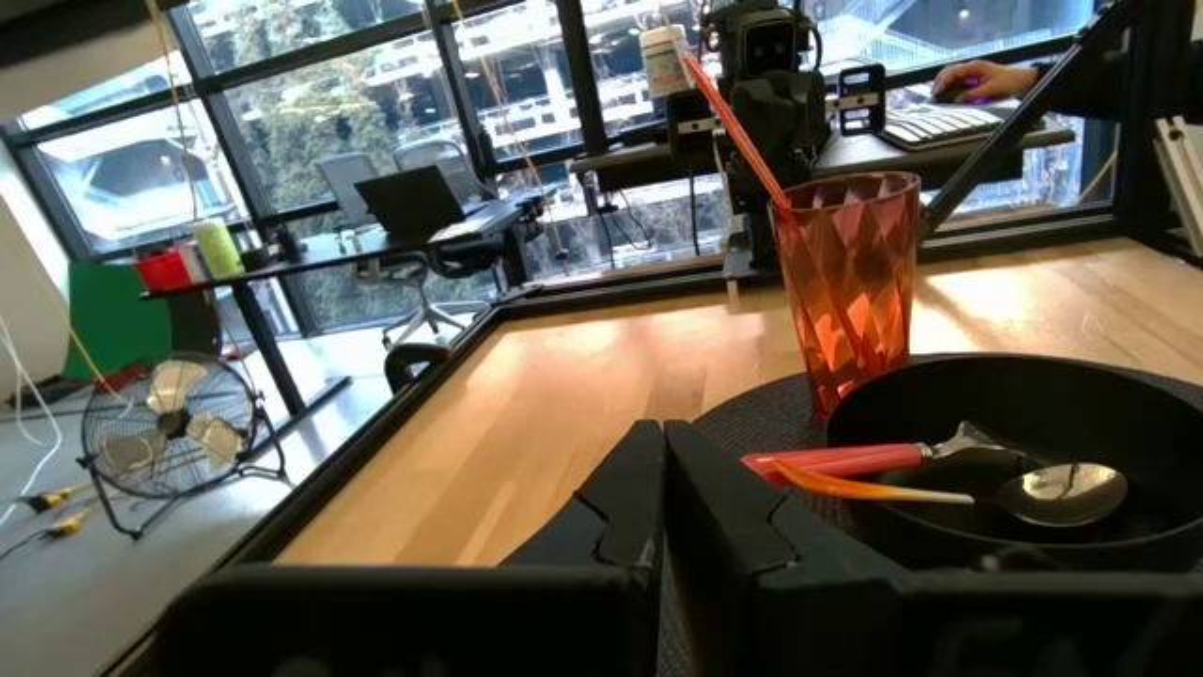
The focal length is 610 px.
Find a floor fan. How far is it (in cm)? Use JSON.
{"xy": [170, 431], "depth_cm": 229.1}
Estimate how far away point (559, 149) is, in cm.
331.3
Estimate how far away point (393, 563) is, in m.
0.396
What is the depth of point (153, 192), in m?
3.693
